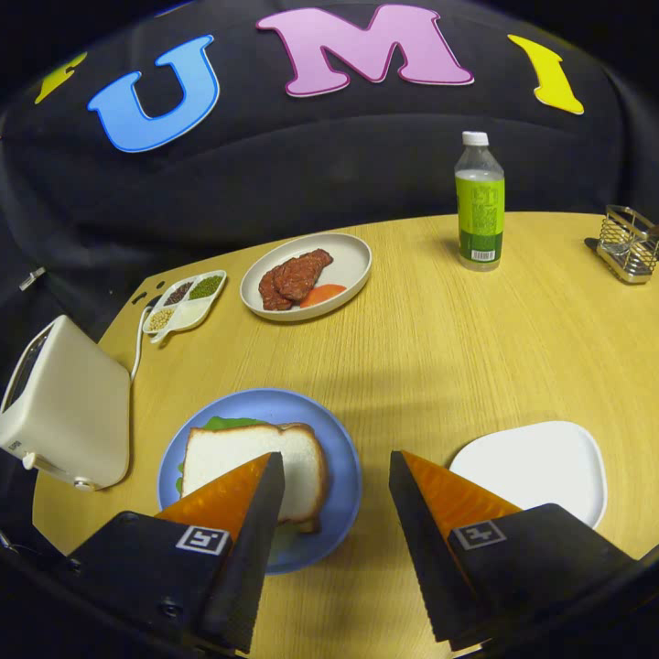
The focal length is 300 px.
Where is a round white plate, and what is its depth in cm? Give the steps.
Position in the image: (348, 273)
Endpoints: (241, 299), (371, 256)
Apparent size = sqrt((371 - 241)^2 + (299 - 256)^2) = 137 px
Real size: about 20.6 cm
Depth = focal length * real size / apparent size = 300 * 20.6 / 137 = 45.1 cm
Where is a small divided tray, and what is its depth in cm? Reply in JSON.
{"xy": [180, 309], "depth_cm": 46.3}
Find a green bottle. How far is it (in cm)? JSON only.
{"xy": [478, 167], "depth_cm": 25.5}
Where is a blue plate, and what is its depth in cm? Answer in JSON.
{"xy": [275, 405], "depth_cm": 27.3}
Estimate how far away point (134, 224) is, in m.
0.577
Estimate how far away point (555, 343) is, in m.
0.254
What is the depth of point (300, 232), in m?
0.608
